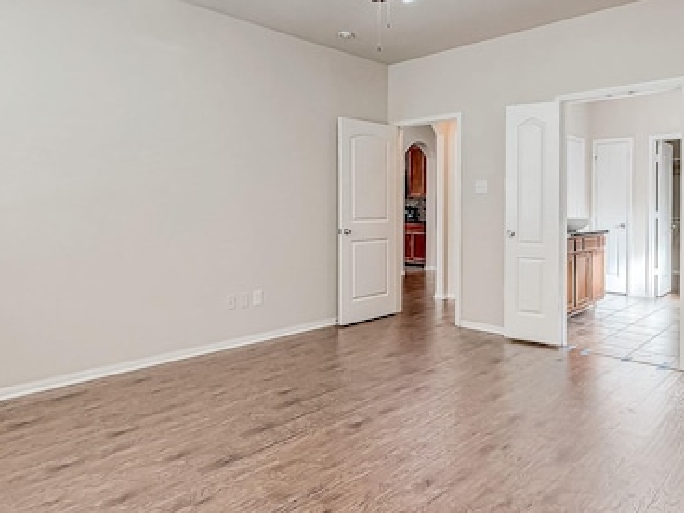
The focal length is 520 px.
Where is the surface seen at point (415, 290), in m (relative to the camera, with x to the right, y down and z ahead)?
(1.08, 0.47, 7.56)

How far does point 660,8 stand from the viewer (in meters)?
3.84

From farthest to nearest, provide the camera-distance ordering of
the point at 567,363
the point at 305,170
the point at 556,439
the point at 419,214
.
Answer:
the point at 419,214 > the point at 305,170 > the point at 567,363 > the point at 556,439

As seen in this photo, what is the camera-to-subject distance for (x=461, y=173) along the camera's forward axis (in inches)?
208

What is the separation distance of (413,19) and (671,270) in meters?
5.76

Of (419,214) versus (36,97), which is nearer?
(36,97)

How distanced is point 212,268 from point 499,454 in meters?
2.76

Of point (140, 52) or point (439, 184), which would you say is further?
point (439, 184)

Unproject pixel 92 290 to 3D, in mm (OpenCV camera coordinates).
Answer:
(-1803, 232, 3803)

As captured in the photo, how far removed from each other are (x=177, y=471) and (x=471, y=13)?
3933 millimetres

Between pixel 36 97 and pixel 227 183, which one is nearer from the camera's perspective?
pixel 36 97

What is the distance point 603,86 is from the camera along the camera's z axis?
13.8ft

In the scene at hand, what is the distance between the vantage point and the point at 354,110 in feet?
18.1

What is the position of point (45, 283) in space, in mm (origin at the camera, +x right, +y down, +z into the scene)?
(-2012, 167, 3581)

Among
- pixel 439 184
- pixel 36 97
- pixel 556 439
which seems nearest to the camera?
pixel 556 439

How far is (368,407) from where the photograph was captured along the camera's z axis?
3.30 m

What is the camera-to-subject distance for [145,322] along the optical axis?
13.5 feet

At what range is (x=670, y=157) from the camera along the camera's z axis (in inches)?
279

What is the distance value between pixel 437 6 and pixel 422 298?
3.97 meters

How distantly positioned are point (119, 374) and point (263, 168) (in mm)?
2086

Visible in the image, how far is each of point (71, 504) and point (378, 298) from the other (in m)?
3.82

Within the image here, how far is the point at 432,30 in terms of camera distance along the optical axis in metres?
4.60

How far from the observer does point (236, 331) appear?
4684mm
